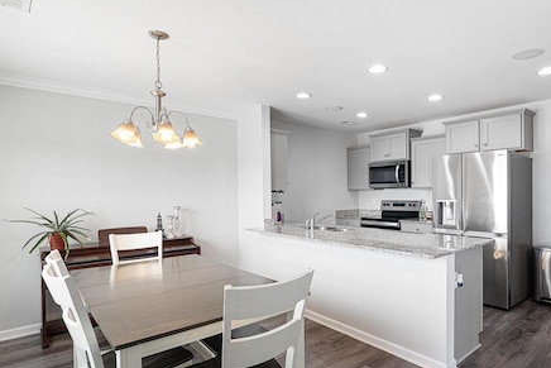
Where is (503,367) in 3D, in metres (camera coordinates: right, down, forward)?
(1.70, 1.37, 2.22)

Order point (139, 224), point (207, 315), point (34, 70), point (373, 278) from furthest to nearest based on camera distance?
point (139, 224) > point (34, 70) > point (373, 278) > point (207, 315)

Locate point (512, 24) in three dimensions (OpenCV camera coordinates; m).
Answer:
(1.56, -1.05, 2.02)

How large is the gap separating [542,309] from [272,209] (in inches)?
134

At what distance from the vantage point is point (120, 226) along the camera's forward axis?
4.01 metres

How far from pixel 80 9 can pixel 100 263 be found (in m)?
2.26

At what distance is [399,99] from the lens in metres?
3.84

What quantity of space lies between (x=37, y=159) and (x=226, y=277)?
2591 millimetres

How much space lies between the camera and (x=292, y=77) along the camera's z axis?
3.26 meters

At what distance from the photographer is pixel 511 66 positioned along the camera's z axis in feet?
8.83

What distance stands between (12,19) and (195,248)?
97.7 inches

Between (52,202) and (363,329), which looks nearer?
(363,329)

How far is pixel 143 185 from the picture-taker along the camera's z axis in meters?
4.17

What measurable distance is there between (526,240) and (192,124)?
439 cm

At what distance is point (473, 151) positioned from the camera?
4.08 meters

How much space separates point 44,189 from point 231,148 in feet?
6.77

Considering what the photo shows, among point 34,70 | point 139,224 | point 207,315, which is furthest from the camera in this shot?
point 139,224

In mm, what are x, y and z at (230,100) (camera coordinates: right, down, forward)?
(-494, -988, 4147)

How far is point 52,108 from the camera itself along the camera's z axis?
12.3ft

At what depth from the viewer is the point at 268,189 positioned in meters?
4.31

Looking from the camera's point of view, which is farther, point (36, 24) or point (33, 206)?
point (33, 206)

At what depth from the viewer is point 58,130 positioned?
3.76 meters

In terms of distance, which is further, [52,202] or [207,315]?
[52,202]
